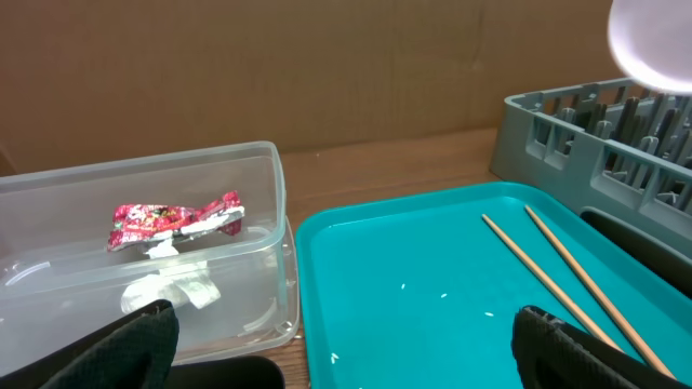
how far ahead of the gripper tips is the chopstick at pixel (640, 345) along its axis
Options: 11.0 centimeters | 5.7 centimeters
Answer: 11.0 centimeters
How far across, left or right, is the chopstick at pixel (640, 345) from the jaws?
Options: left by 21.5 centimeters | right by 21.5 centimeters
Answer: right by 21.5 centimeters
How much up-down offset separates the chopstick at pixel (640, 345) from the TCP's approach line in the tool frame?
Options: down by 13.9 centimeters | up by 13.9 centimeters
Answer: down by 13.9 centimeters
